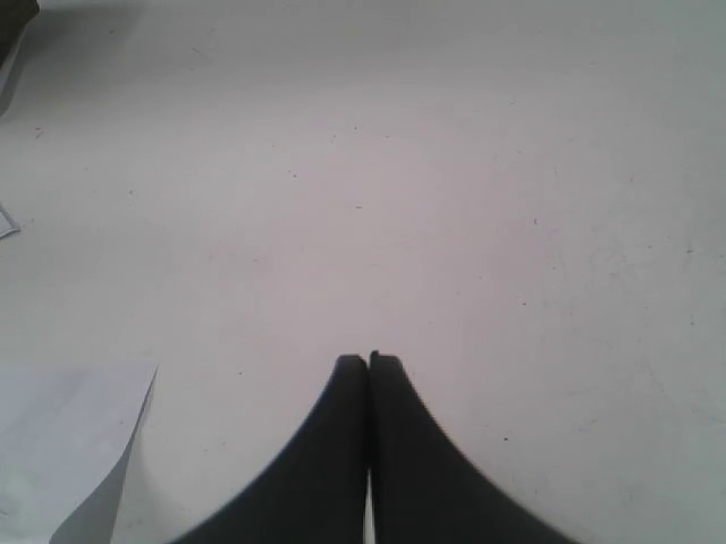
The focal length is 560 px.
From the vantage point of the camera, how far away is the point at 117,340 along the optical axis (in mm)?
292

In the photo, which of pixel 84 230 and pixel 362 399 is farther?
pixel 84 230

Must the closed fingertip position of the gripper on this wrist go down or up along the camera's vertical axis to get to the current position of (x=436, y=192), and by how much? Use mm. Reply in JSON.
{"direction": "up", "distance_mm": 69}

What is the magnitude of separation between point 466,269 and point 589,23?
1.242 ft

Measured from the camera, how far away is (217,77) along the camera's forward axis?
0.50 metres

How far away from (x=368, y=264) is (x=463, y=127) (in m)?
0.17

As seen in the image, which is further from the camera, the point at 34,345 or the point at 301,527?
the point at 34,345

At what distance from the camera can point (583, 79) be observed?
1.583 ft

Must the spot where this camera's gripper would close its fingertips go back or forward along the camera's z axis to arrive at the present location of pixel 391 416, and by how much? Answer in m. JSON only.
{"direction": "back", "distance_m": 0.030}

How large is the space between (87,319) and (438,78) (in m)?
0.34

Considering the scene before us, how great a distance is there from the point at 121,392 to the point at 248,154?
0.663 feet

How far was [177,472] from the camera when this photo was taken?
0.789 feet

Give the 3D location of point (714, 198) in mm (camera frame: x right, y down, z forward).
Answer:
(229, -31, 366)

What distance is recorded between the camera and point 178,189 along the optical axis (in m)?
0.38

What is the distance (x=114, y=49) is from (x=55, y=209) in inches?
9.69

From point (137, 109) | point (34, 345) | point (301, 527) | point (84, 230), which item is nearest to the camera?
point (301, 527)

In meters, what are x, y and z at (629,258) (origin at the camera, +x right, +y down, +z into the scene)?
(0.156, 0.007, 0.327)

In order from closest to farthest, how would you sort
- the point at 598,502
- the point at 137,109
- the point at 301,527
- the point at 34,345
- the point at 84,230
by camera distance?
the point at 301,527 < the point at 598,502 < the point at 34,345 < the point at 84,230 < the point at 137,109

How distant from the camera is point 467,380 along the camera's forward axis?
0.27m

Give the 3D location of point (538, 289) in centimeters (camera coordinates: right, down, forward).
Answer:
(9.8, 2.4, 31.1)

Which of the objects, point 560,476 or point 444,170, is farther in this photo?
point 444,170

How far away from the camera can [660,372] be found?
271 millimetres

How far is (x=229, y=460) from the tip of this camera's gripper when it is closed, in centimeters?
15.0

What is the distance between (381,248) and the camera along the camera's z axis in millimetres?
337

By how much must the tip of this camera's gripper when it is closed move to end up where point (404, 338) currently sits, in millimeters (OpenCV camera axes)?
(21, 15, 169)

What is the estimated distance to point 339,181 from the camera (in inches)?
15.23

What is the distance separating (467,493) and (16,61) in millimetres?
607
